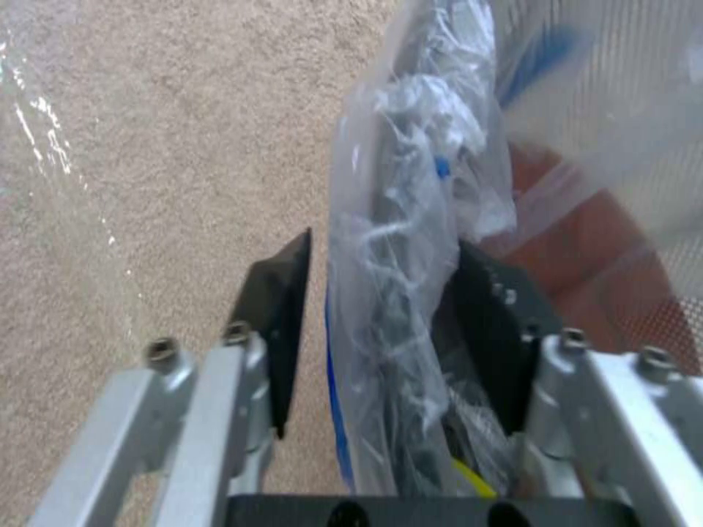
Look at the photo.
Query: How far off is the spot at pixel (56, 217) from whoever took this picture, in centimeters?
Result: 30.4 cm
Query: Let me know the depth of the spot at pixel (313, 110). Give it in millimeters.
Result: 371 mm
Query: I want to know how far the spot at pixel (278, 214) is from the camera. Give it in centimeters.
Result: 34.0 cm
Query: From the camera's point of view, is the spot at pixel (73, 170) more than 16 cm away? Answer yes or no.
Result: yes
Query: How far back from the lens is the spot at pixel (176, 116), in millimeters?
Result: 343 mm
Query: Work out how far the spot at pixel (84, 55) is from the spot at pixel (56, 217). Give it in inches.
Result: 5.0 in
